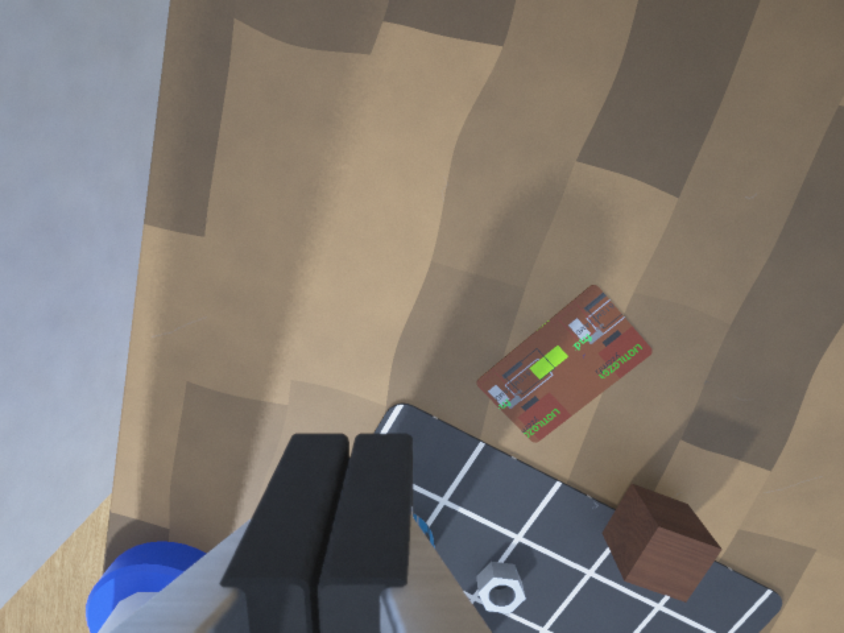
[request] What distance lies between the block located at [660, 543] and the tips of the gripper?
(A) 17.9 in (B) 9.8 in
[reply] B
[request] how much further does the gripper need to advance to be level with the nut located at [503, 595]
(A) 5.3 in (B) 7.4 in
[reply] B
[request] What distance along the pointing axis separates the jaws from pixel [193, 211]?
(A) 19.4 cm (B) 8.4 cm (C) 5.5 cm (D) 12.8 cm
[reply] A
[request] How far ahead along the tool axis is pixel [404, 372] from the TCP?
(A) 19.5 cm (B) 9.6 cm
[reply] A
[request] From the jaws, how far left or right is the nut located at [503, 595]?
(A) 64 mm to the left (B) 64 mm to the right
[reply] B
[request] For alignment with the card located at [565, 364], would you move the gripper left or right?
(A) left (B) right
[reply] B
